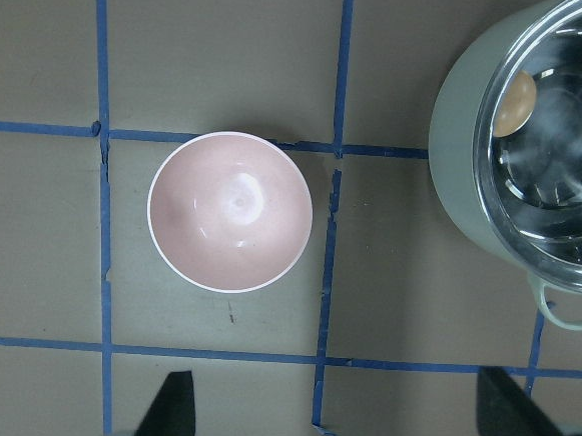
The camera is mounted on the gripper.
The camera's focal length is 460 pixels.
The distance between the lens and the point at (308, 178) is 48.0cm.
Measured from the camera, the point at (452, 257) is 49.6cm away.
By my estimate, the point at (71, 324) is 51.7cm from the camera.
From the viewpoint of this photo, the point at (347, 3) is 44.5cm away.
The real-world distance between the point at (308, 178) and the point at (452, 257) is approximately 17.7cm.
The point at (377, 211) lies at a distance from the point at (347, 3) of about 20.8cm.
